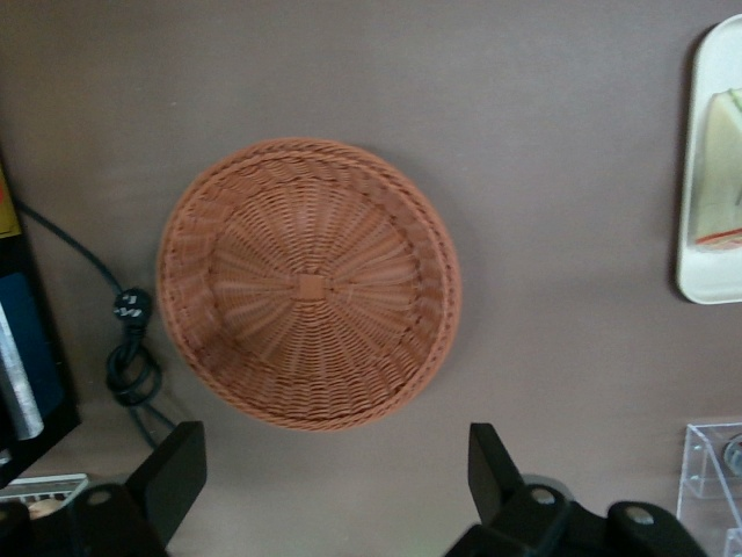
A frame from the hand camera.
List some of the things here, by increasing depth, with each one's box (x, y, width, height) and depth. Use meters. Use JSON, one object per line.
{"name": "white plastic tray", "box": [677, 14, 65, 290], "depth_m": 0.457}
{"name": "black electronic device", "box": [0, 167, 79, 320], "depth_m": 0.464}
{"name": "round wicker basket", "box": [158, 138, 302, 293], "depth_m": 0.468}
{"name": "coiled black cable", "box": [14, 200, 161, 248], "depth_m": 0.527}
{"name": "clear plastic box", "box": [677, 422, 65, 135], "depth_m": 0.537}
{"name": "clear plastic box", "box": [0, 473, 89, 33], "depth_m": 0.558}

